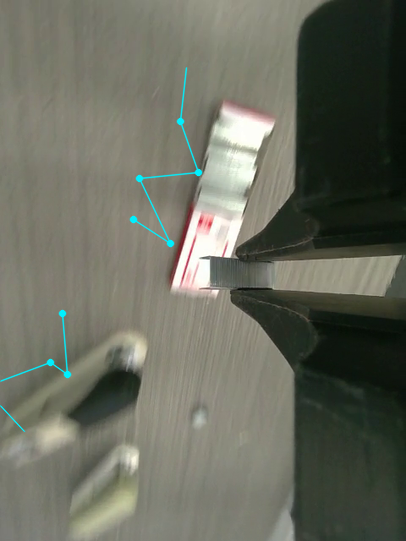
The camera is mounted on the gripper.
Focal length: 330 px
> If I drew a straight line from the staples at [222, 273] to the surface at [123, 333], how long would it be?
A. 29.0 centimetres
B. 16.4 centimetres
B
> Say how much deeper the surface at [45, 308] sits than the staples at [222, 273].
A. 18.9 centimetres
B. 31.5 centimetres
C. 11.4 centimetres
C
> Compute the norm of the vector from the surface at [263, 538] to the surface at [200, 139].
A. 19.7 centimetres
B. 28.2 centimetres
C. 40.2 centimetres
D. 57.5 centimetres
D
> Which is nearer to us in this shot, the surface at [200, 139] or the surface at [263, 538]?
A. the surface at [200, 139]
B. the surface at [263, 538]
A
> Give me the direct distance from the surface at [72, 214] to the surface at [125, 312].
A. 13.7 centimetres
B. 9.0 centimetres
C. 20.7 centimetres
B
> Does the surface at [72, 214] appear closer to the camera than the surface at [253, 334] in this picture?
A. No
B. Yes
B
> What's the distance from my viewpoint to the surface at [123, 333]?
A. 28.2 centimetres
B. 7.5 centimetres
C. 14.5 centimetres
A
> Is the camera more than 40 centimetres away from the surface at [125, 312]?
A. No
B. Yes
A
